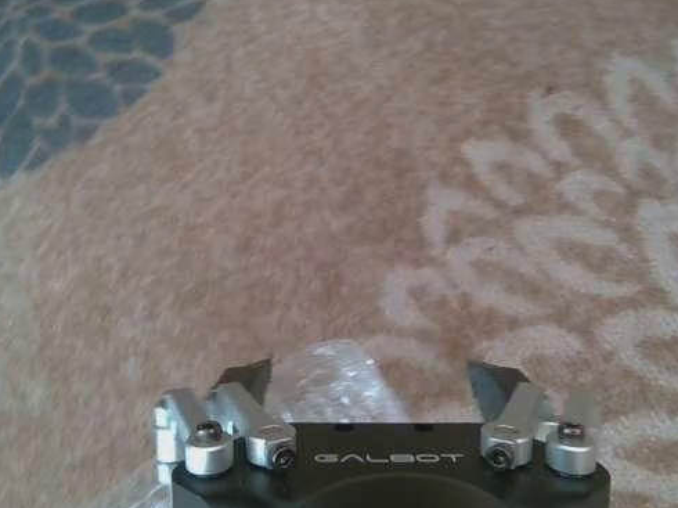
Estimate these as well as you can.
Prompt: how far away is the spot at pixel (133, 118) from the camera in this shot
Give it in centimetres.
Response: 38.2

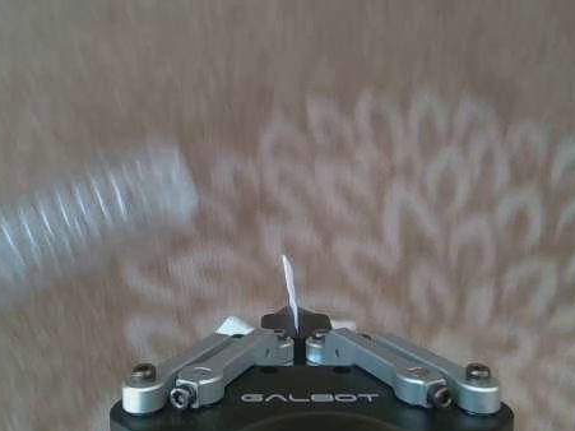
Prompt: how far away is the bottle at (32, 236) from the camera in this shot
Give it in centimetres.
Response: 34.0

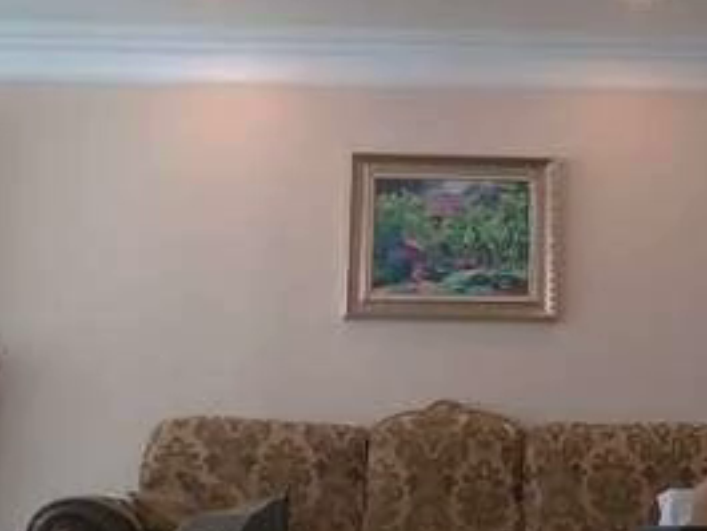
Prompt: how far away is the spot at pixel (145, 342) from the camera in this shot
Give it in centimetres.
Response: 392.5

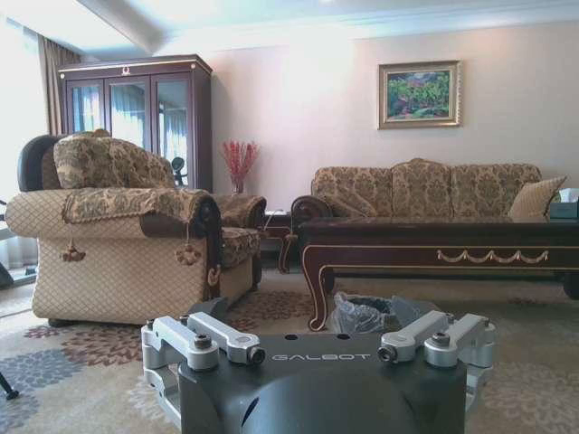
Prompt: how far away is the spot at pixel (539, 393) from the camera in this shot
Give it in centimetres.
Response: 108.5

